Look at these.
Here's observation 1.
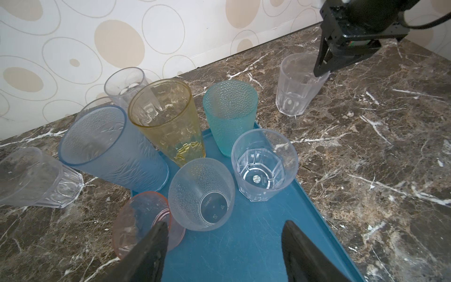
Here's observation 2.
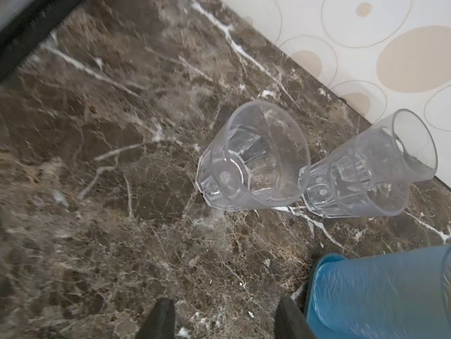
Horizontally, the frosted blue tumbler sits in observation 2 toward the right.
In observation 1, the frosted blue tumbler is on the left.
